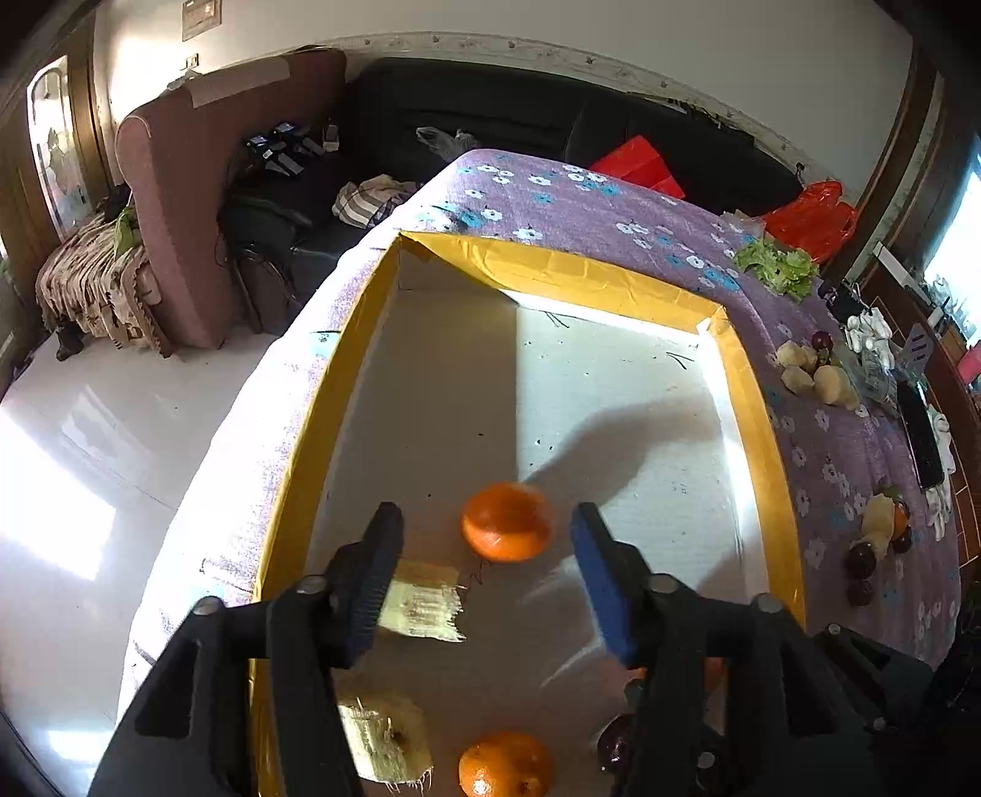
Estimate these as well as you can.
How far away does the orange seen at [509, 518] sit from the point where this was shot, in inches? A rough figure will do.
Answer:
The depth is 5 in.
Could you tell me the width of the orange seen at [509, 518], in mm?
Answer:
The orange seen at [509, 518]: about 34 mm.
